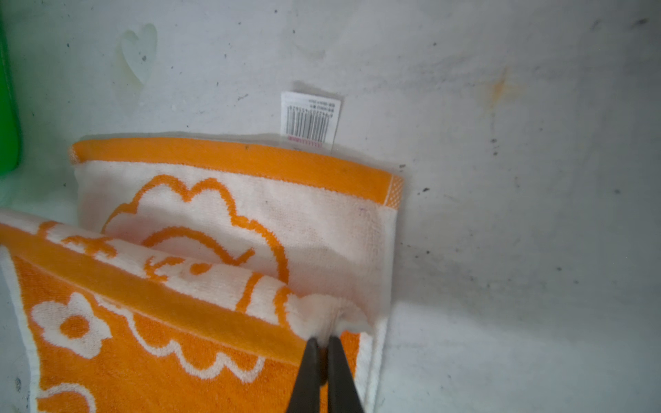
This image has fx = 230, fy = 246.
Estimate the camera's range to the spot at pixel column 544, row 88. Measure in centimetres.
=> about 8.8 centimeters
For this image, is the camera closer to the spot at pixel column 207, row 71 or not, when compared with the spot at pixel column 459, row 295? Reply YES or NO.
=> NO
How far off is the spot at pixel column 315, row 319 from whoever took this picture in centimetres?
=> about 9.4 centimeters
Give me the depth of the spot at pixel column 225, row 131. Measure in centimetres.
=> about 13.5 centimeters
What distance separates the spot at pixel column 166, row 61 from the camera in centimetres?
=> about 14.4 centimeters
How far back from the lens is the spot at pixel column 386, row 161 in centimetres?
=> about 10.8 centimeters
